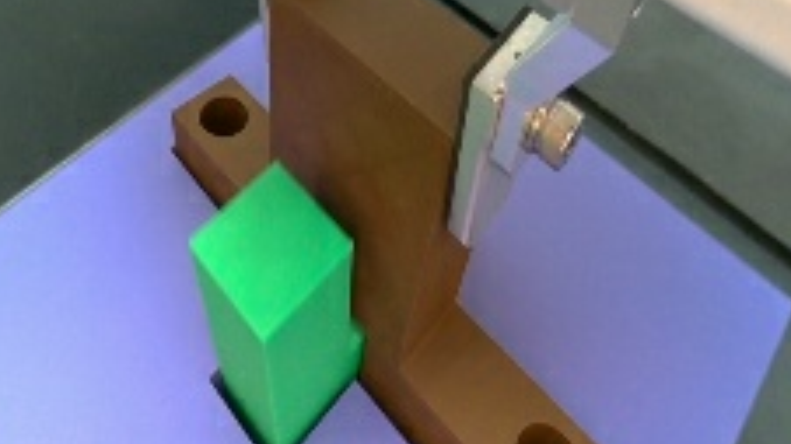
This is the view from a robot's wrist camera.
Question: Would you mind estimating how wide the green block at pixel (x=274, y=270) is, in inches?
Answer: 1.5 in

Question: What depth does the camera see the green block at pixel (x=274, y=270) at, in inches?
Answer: 5.3 in

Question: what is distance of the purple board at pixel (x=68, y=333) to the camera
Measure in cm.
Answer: 18.4 cm

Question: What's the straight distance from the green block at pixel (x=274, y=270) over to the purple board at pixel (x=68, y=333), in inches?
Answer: 3.7 in

